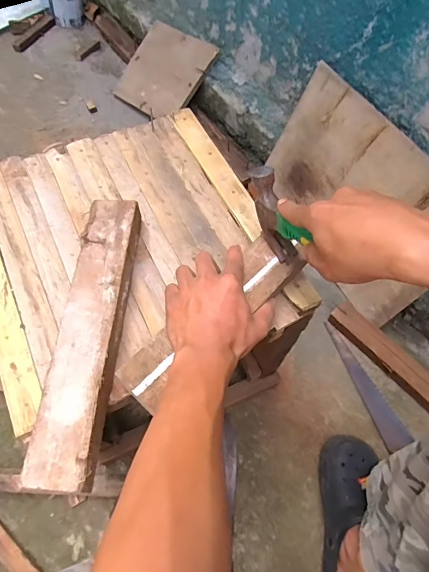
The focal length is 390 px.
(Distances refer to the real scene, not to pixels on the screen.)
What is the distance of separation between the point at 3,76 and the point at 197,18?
0.619 meters

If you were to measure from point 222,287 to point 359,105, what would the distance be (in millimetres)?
608

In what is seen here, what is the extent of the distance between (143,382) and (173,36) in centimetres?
108.3

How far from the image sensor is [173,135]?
59.7 cm

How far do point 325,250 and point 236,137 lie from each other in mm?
888

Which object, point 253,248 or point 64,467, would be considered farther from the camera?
point 253,248

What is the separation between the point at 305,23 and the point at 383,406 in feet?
2.658

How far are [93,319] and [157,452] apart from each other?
20.6cm

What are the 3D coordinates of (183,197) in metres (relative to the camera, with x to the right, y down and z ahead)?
(-0.044, -0.123, 0.548)

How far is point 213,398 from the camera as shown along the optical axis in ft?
0.982

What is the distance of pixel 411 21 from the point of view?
2.167 ft

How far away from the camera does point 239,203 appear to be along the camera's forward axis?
0.542 m

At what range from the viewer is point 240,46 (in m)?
1.028

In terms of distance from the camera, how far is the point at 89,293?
438 mm

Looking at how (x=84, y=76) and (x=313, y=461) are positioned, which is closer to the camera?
(x=313, y=461)

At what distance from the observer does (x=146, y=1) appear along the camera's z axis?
122.9 cm

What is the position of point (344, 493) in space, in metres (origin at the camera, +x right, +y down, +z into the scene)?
(0.229, 0.364, 0.692)

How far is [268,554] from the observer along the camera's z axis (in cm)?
70.7

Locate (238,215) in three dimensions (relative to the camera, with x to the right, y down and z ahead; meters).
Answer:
(0.032, -0.096, 0.535)

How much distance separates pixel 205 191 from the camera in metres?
0.554

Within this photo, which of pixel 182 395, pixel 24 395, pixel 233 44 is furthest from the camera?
pixel 233 44

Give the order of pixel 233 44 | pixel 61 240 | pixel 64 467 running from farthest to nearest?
pixel 233 44 → pixel 61 240 → pixel 64 467

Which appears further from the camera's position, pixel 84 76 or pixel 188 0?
pixel 84 76
